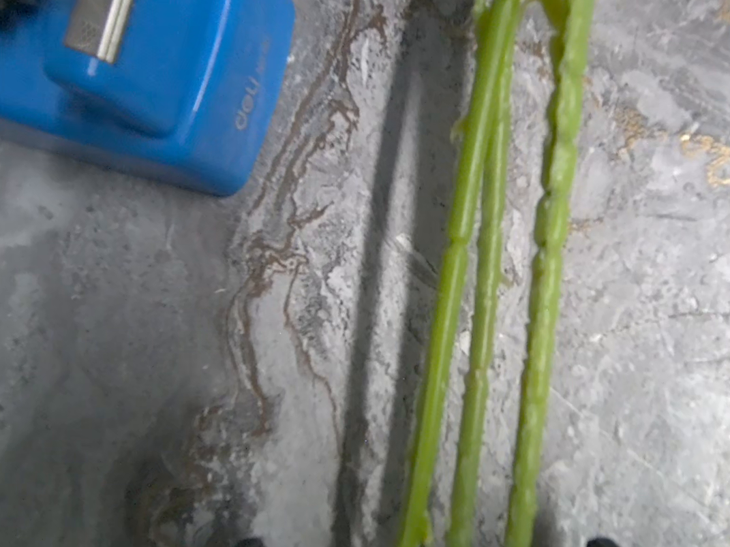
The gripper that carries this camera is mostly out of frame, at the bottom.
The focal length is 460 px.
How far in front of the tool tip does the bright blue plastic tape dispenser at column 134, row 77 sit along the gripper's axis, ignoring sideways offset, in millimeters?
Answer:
22mm
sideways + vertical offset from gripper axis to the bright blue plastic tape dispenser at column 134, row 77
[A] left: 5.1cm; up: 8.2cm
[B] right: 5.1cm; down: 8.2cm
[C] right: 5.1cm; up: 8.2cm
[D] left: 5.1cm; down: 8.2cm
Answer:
A
